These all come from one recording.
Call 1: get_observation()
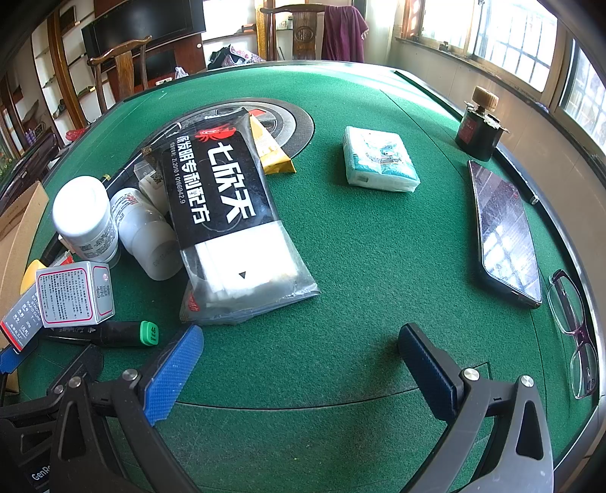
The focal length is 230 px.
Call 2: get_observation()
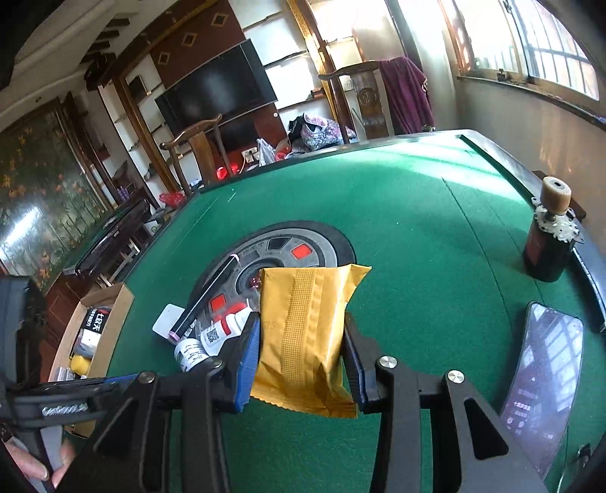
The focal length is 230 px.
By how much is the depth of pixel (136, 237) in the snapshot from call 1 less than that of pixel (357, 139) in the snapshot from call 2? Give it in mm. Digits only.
1691
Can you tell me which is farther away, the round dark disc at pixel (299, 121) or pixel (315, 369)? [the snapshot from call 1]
round dark disc at pixel (299, 121)
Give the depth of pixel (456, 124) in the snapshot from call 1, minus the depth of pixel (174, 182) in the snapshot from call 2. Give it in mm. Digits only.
-2275
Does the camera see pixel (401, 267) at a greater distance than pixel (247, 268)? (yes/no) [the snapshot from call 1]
Yes
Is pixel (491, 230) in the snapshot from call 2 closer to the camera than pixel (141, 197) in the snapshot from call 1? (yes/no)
No
